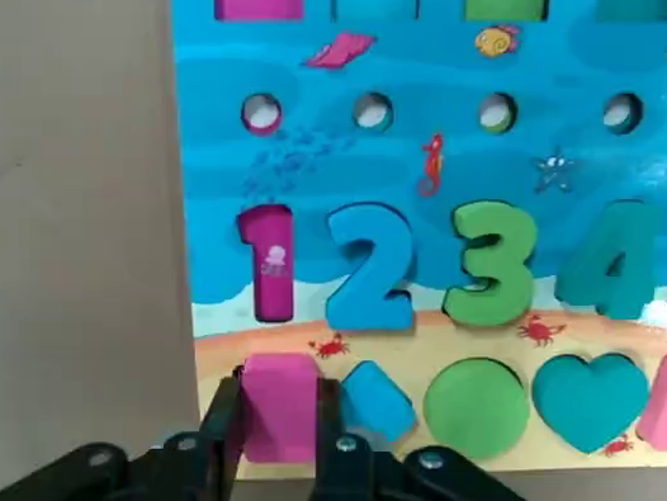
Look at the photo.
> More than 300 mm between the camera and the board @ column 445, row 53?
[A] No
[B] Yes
[A] No
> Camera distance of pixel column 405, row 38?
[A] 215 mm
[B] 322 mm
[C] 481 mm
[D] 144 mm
[D] 144 mm
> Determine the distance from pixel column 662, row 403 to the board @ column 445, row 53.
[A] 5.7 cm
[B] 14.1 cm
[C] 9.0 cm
[B] 14.1 cm
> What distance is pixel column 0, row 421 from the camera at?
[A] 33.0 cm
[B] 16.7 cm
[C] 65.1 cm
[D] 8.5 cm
[B] 16.7 cm
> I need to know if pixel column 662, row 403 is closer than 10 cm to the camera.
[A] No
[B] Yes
[A] No
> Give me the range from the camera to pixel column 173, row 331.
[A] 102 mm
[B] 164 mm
[B] 164 mm
